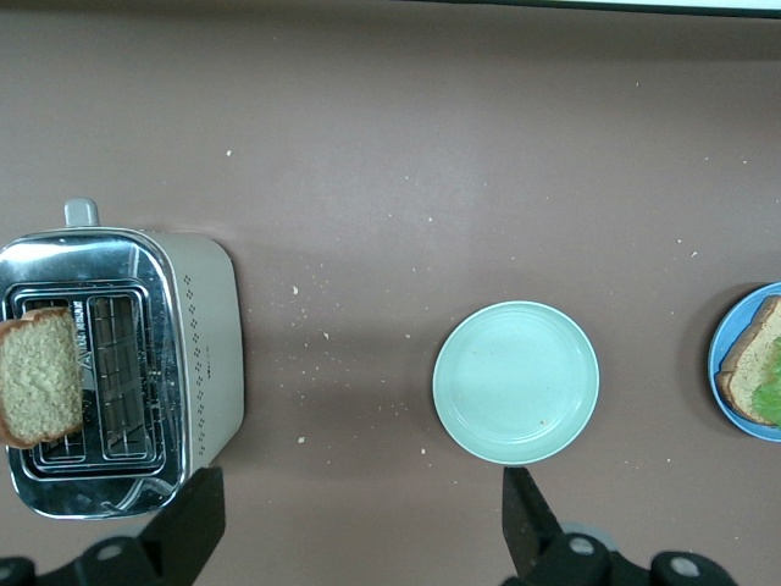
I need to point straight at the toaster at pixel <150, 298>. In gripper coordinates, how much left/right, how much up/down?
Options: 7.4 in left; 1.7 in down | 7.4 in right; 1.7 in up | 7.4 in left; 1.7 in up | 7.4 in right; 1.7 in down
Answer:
7.4 in left; 1.7 in up
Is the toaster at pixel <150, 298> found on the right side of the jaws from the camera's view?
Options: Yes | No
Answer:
No
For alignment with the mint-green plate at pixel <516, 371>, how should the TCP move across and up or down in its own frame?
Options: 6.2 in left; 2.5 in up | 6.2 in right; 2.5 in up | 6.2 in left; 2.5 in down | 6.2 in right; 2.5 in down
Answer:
6.2 in right; 2.5 in down
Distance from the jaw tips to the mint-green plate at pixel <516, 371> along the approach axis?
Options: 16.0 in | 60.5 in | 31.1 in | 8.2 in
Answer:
16.0 in
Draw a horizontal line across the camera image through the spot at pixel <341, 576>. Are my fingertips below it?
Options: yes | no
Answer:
no
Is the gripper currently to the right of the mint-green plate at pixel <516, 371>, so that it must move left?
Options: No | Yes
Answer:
No
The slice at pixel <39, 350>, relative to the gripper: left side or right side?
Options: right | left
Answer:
left
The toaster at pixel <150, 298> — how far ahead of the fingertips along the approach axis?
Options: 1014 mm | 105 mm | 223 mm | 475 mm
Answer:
223 mm
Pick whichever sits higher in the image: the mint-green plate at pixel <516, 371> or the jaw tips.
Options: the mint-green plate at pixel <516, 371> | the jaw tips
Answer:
the mint-green plate at pixel <516, 371>
